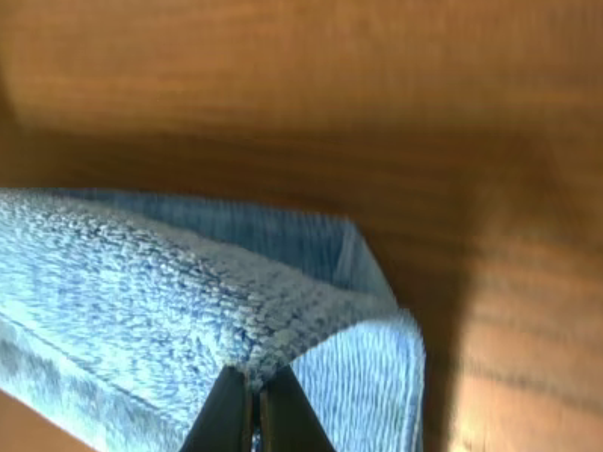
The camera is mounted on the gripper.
**Question:** Estimate the real-world distance between the spot at (476,431) and the spot at (568,170). I need it in mm.
**Answer:** roughly 72 mm

**Question:** The spot at (517,413) — depth in mm?
**Answer:** It's roughly 133 mm from the lens.

**Question:** From this vantage point, how far off is the spot at (510,185) in mm?
**Answer:** It's 131 mm away.

